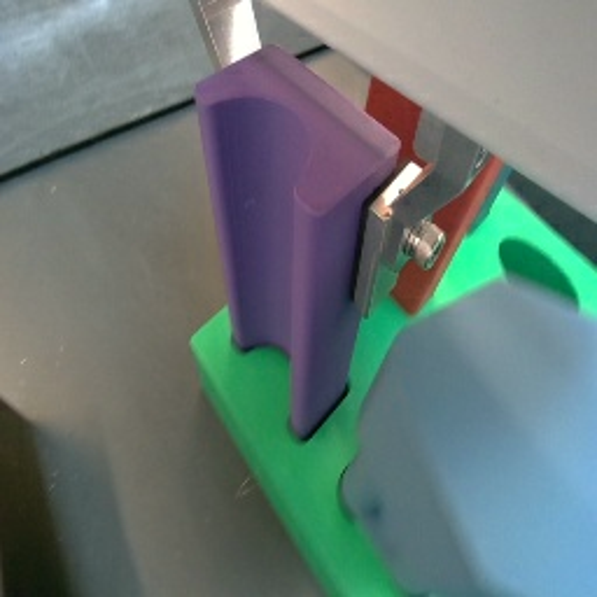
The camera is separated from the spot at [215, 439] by twenty-three centimetres.
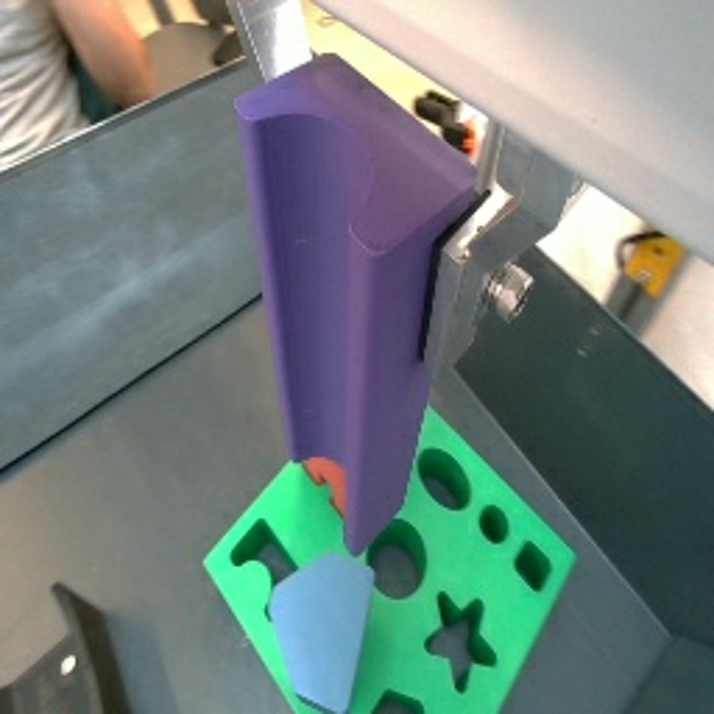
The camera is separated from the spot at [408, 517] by thirty-nine centimetres.
